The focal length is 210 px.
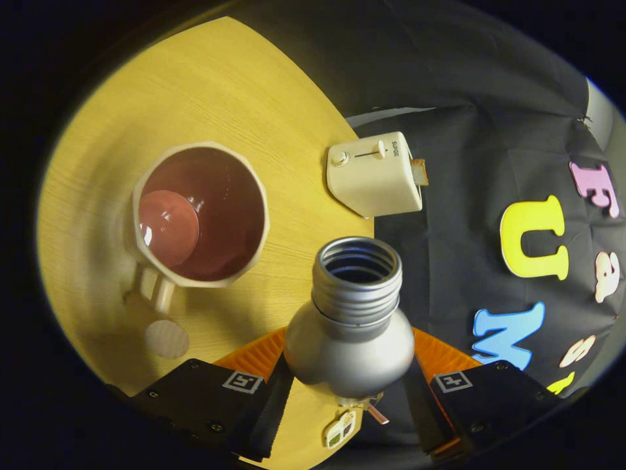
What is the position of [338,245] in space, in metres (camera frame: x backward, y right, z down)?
(-0.083, 0.010, 0.004)

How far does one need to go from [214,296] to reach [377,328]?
0.17m

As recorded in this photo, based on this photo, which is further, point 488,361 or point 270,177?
point 488,361

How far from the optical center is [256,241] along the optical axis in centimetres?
12.1

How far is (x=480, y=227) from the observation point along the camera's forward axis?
513 millimetres

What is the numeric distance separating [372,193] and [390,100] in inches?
28.78

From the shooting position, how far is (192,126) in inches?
7.26

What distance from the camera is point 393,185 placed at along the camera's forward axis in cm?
32.9

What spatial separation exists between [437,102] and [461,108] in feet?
0.39

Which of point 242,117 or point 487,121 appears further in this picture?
point 487,121

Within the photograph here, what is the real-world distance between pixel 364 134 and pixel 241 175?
2.967 ft

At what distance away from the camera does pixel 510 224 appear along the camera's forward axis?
1.480 ft

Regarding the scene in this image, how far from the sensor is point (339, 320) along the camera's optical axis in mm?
69

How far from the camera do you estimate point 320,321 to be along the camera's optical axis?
78mm

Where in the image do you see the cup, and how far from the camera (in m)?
(200, 215), 0.180 m

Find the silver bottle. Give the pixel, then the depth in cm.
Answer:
[351, 339], 7.4 cm

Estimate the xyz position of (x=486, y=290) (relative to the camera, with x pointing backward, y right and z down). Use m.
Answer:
(-0.466, 0.512, 0.190)

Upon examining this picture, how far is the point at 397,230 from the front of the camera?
660 millimetres

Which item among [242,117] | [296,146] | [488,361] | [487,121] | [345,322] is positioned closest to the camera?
[345,322]
